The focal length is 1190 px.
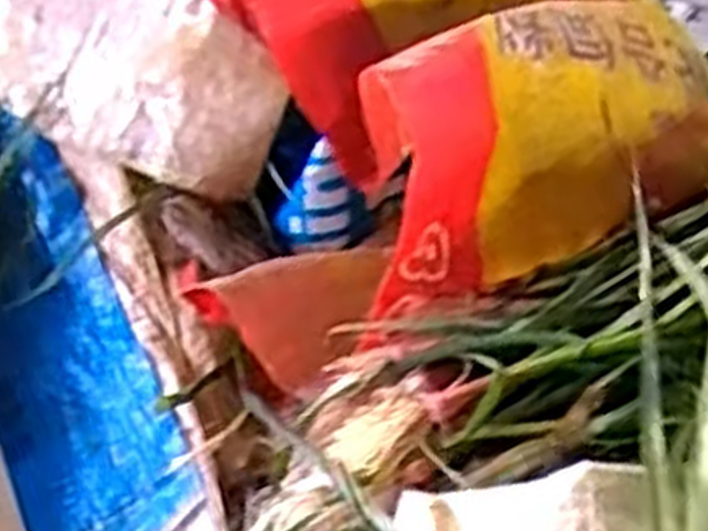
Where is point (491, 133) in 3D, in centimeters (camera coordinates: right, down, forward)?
(9.1, -8.8, 79.0)

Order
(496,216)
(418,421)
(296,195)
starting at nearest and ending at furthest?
(418,421), (496,216), (296,195)

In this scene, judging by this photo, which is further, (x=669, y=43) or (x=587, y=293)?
(x=669, y=43)

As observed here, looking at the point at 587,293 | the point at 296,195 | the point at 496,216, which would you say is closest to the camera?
the point at 587,293

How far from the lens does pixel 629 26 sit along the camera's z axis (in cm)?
91.2

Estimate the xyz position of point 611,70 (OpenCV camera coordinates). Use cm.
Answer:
(19.1, -14.5, 87.8)

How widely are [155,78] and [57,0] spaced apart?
13.6 centimetres

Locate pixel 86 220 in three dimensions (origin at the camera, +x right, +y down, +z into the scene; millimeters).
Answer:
(-209, -36, 945)

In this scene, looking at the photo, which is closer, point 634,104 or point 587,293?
point 587,293

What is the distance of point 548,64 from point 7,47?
1.546 ft

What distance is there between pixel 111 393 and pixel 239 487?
143 millimetres

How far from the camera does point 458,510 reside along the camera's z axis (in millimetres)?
631

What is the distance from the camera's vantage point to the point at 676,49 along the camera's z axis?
3.087ft

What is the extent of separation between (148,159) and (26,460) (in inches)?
9.53

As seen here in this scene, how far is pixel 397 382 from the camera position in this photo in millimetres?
717

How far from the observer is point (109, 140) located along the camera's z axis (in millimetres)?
965

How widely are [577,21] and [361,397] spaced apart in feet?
1.133

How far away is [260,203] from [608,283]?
302 millimetres

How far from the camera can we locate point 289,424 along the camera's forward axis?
0.753 metres

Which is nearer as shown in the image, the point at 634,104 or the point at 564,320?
the point at 564,320

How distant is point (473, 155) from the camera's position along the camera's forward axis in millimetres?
777

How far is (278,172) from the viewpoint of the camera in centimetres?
90.5

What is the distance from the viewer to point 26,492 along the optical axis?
85.8cm
